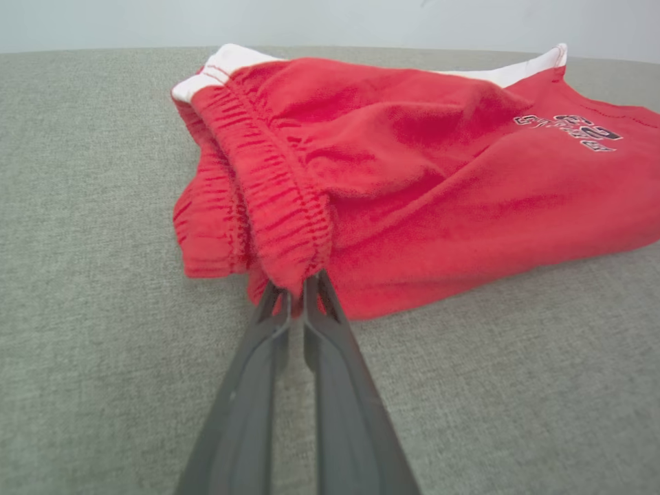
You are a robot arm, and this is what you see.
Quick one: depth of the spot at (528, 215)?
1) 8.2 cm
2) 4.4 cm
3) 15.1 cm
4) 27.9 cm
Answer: 3)
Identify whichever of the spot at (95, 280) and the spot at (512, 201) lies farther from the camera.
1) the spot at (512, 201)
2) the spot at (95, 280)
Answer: 1)
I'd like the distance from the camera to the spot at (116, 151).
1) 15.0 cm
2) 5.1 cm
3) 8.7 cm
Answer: 1)
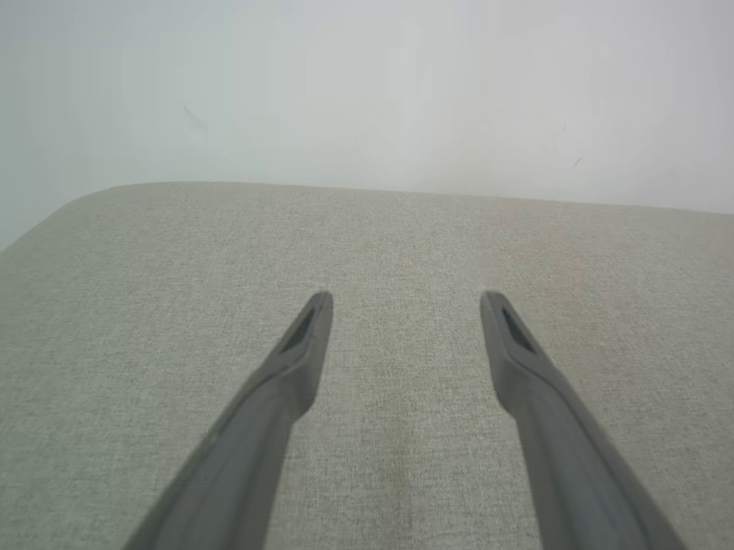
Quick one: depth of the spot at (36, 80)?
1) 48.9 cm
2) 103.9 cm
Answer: 1)
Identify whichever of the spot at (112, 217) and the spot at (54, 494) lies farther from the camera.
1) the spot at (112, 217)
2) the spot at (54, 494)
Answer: 1)
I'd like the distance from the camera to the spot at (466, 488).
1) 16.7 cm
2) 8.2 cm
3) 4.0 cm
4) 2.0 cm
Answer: 1)
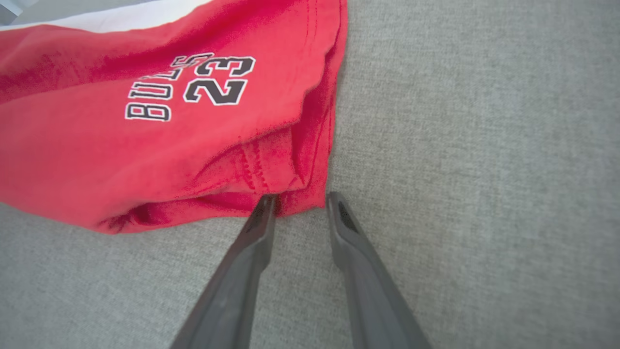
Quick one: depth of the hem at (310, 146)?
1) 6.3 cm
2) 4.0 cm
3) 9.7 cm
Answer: 3)
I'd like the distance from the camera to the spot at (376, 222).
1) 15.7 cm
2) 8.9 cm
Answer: 2)
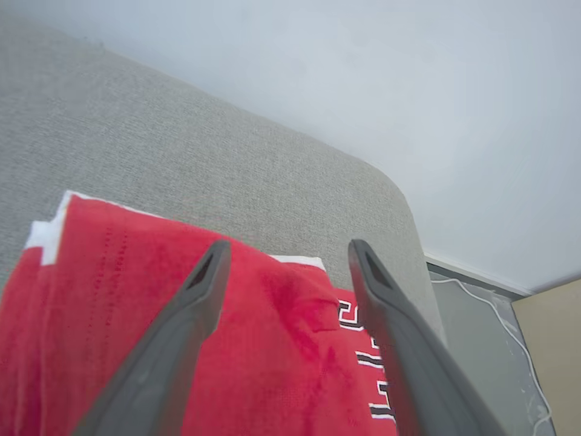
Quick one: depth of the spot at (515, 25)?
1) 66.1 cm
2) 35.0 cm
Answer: 2)
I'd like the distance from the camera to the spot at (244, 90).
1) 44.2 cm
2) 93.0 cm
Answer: 1)
